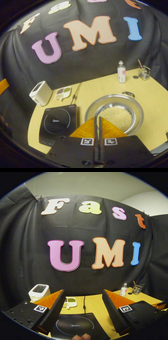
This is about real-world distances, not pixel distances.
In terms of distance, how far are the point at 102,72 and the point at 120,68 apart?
0.21m

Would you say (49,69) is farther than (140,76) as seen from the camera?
Yes

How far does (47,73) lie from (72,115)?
0.50 m

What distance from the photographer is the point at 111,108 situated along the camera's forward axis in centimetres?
38.4

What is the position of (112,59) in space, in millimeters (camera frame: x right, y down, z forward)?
(247, -249, 586)

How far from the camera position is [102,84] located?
619mm

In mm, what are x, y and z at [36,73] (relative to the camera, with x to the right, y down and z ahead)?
(-489, -125, 643)

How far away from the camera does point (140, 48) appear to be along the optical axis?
47.2 cm

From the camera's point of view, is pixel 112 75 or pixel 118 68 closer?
pixel 118 68

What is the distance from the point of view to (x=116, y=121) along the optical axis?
0.31 metres

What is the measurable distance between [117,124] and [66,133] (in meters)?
0.26

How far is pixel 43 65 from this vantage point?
0.60 m

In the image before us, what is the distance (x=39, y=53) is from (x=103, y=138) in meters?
0.74

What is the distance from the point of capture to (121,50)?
0.52 meters

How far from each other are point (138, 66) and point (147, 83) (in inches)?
11.06

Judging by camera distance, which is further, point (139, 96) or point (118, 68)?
point (118, 68)

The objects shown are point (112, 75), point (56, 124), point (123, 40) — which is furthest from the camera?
point (112, 75)

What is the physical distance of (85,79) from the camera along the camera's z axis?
0.73 metres

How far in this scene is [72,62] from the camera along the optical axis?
2.041ft

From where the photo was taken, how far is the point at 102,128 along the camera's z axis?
9.0 centimetres

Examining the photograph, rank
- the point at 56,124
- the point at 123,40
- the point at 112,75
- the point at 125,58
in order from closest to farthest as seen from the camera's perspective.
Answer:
1. the point at 56,124
2. the point at 123,40
3. the point at 125,58
4. the point at 112,75

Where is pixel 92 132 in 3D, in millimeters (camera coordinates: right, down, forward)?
(9, 76, 83)

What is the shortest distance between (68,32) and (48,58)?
0.30 m
